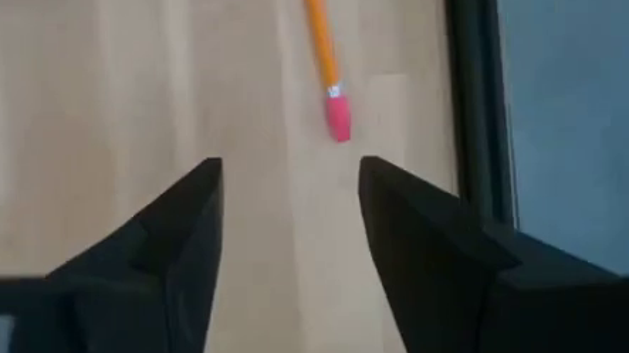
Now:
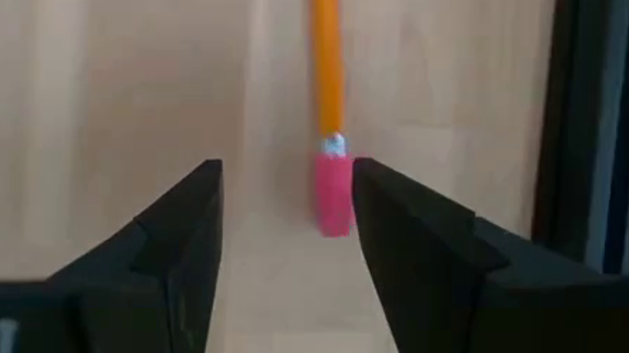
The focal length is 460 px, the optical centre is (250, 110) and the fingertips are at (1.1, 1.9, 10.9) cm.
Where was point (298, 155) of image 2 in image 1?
[315, 99]
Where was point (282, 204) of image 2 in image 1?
[309, 127]
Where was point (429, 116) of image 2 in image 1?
[384, 68]
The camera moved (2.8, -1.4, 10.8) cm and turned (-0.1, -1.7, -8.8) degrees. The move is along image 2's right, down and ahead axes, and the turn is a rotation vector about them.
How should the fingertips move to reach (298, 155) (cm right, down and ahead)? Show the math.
Same point in image 1: (315, 99)
Lens distortion: small
Corrected for the turn = (315, 99) rotated by (0.1, 1.7, 8.8) degrees = (330, 109)
Shift in y = 109 − 155 = -46 px
Pixels from centre = 109 − 110 = -1 px
Depth = (focal length × move down − pixels from centre × move ahead) / shift = (460 × (-1.4) − (-1) × 10.8) / (-46) = (-644 − (-10.8)) / (-46) = -633.2 / (-46) = 13.8 cm
Right of the camera = (x − centre x) × depth / focal length = (298 − 250) × 13.8 / 460 = 1.4 cm
Down from the camera = (y − centre y) × depth / focal length = (155 − 110) × 13.8 / 460 = 1.4 cm
Offset = (right, down, depth) − fingertips = (1.4, 1.4, 13.8) − (1.1, 1.9, 10.9) = (0.3, -0.5, 2.9) cm
Between the fingers? no
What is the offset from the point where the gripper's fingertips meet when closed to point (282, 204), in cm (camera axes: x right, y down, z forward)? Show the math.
Same point in image 1: (309, 127)
Lens distortion: small
Corrected for the turn = (309, 127) rotated by (0.1, 1.7, 8.8) degrees = (320, 136)
Shift in y = 136 − 204 = -68 px
Pixels from centre = 136 − 110 = 26 px
Depth = (focal length × move down − pixels from centre × move ahead) / shift = (460 × (-1.4) − 26 × 10.8) / (-68) = (-644 − 280.8) / (-68) = -924.8 / (-68) = 13.6 cm
Right of the camera = (x − centre x) × depth / focal length = (282 − 250) × 13.6 / 460 = 0.9 cm
Down from the camera = (y − centre y) × depth / focal length = (204 − 110) × 13.6 / 460 = 2.8 cm
Offset = (right, down, depth) − fingertips = (0.9, 2.8, 13.6) − (1.1, 1.9, 10.9) = (-0.2, 0.9, 2.7) cm
Between the fingers? no
